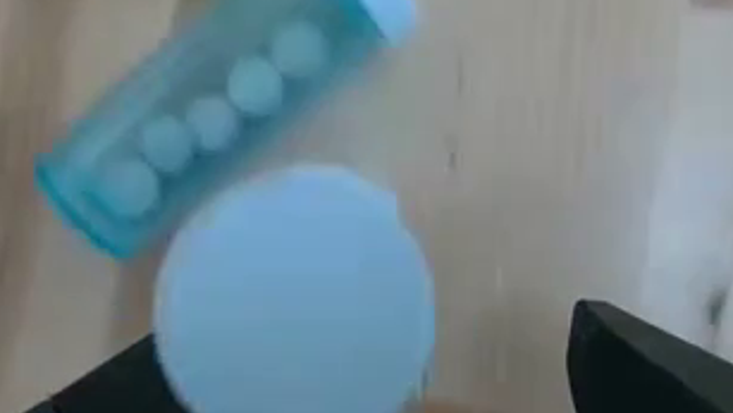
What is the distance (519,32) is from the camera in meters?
0.134

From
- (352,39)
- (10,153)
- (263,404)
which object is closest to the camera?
(263,404)

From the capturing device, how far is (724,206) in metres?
0.129

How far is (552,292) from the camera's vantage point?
0.130m

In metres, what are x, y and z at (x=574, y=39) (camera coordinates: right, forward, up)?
(0.035, 0.133, 0.028)

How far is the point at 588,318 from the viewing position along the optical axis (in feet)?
0.334

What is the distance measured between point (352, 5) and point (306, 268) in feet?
0.189

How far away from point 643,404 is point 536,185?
0.052 metres

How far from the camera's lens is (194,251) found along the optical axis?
2.79 inches

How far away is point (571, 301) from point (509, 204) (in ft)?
0.062

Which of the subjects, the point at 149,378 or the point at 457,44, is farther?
the point at 457,44

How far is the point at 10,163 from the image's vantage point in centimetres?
13.8

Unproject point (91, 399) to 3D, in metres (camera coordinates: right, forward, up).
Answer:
(-0.026, 0.073, -0.018)

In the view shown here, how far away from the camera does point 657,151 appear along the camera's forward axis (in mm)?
131

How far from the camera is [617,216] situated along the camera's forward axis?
0.427 ft

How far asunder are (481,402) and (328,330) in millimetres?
67

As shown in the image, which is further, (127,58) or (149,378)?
(127,58)

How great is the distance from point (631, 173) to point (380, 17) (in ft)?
0.164

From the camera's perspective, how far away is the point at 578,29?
134 millimetres

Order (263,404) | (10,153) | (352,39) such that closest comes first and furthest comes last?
(263,404), (352,39), (10,153)

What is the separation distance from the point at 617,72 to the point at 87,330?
0.102 meters

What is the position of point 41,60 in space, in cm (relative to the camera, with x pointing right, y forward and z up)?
(-6.0, 14.0, 2.7)

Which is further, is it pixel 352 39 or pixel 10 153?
pixel 10 153
